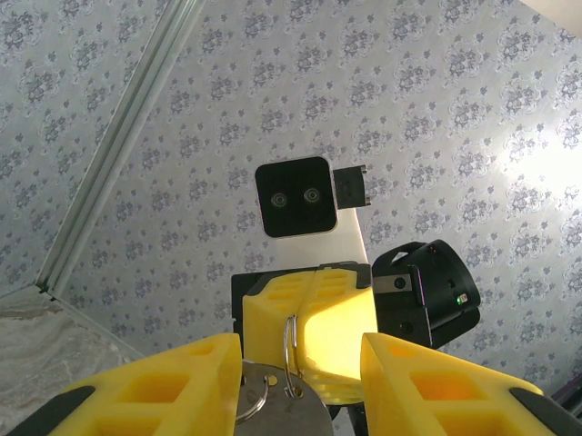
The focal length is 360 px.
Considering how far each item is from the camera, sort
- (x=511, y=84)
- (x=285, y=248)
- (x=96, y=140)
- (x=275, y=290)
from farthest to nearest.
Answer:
1. (x=96, y=140)
2. (x=511, y=84)
3. (x=285, y=248)
4. (x=275, y=290)

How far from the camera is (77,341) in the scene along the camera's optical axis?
68.7 centimetres

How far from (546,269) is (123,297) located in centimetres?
86.6

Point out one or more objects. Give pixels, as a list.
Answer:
- grey metal disc (283, 413)
- keyring (291, 349)

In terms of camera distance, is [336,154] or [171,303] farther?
[171,303]

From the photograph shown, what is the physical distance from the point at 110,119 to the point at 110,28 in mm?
182

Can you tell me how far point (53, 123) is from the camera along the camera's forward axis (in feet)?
1.846

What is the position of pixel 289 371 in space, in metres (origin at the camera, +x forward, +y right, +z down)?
(0.105, -0.002, 0.045)

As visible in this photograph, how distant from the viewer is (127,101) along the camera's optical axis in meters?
0.680

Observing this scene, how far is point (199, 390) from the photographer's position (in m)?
0.064

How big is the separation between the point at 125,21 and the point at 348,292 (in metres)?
0.632

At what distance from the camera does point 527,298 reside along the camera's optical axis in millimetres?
669

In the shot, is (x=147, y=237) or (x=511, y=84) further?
(x=147, y=237)

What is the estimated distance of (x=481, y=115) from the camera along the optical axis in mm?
621

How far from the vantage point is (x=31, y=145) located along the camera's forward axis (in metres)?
0.548

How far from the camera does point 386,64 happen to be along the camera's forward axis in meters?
0.629

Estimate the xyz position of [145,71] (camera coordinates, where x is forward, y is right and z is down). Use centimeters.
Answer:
(66.7, -28.3, -27.8)

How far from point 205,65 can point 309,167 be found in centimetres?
58.0
